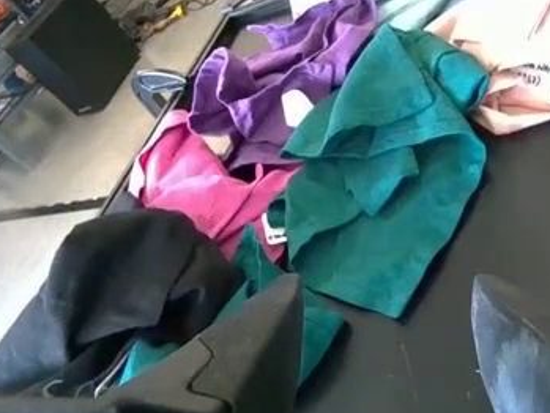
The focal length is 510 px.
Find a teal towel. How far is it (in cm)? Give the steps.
Position in the image: (369, 205)
Endpoints: (316, 291), (444, 43)
Apparent size = √((444 - 316)² + (291 - 43)²) = 279 px
Physical size ≈ 20.0 cm
Distance from the camera = focal length × physical size / apparent size = 510 × 20.0 / 279 = 36.6 cm
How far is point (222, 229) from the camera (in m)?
0.389
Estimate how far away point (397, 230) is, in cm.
33.3
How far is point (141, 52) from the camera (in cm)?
363.1
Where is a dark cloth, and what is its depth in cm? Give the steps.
Position in the image: (142, 282)
Endpoints: (62, 243), (122, 352)
Apparent size = √((122 - 62)² + (352 - 243)²) = 124 px
Physical size ≈ 7.6 cm
Distance from the camera = focal length × physical size / apparent size = 510 × 7.6 / 124 = 31.3 cm
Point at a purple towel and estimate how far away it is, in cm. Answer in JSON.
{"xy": [317, 43], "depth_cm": 45.6}
